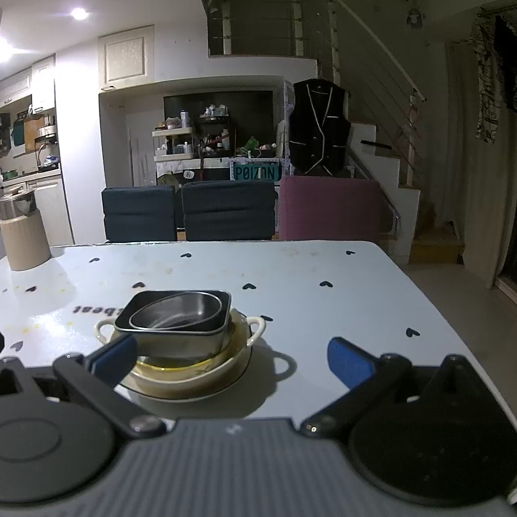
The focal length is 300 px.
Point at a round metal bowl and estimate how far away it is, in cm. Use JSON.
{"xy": [194, 311], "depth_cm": 36.6}
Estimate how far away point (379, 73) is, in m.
1.65
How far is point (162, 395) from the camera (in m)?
0.29
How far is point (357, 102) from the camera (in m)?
1.76
